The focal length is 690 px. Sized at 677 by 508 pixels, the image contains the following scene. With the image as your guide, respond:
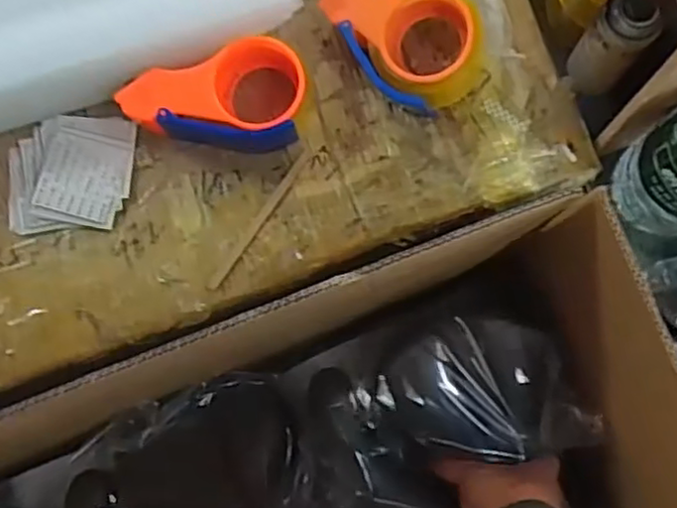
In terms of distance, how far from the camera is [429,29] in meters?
0.60

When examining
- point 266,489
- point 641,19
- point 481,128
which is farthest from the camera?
point 266,489

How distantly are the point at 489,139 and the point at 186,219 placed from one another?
0.27 m

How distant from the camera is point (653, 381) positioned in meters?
0.49

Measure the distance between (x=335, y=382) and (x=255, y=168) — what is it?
223mm

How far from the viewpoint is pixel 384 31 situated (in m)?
0.57

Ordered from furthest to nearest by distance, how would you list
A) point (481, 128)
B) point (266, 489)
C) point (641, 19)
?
point (266, 489) > point (481, 128) > point (641, 19)

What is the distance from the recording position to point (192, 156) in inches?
24.12

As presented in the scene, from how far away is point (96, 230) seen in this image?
600mm

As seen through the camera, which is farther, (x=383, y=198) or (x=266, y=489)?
(x=266, y=489)

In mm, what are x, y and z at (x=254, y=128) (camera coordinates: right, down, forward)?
(-69, -103, 568)

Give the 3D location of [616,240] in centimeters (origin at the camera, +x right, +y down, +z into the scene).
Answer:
(19.2, -0.9, 46.8)

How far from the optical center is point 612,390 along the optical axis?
1.961 feet

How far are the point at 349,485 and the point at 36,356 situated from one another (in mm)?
297

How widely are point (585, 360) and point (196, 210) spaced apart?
0.38 m

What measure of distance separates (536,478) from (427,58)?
1.269ft

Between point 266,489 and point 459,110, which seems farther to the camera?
point 266,489

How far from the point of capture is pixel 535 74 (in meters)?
0.60

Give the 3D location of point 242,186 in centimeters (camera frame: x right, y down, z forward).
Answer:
(-8.4, -6.0, 61.1)

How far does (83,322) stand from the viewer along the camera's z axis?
1.924 ft

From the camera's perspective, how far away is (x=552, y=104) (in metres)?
0.60

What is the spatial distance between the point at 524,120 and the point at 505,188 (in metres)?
0.06

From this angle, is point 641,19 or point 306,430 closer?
point 641,19
